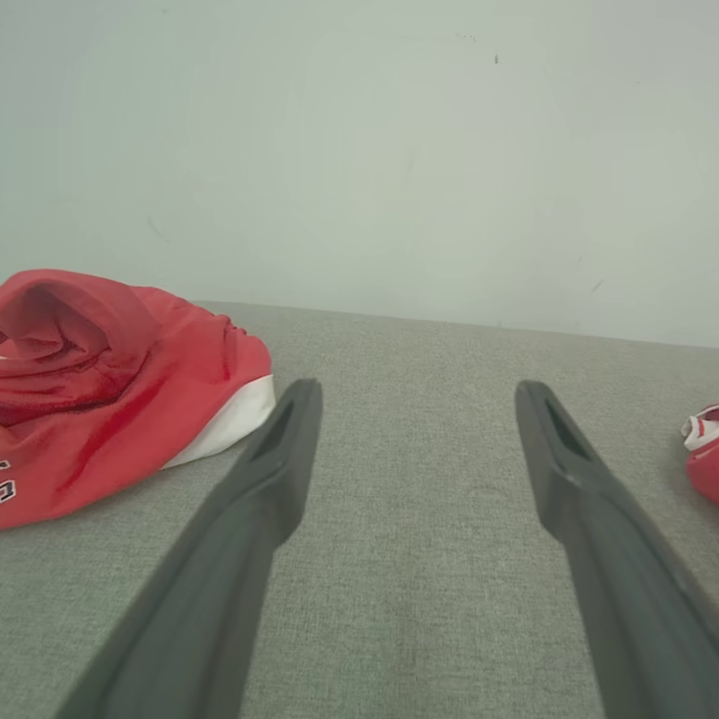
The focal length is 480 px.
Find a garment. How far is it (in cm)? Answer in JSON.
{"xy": [109, 387], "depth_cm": 26.0}
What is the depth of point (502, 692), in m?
0.19
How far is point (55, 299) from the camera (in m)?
0.22
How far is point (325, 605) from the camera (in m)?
0.21
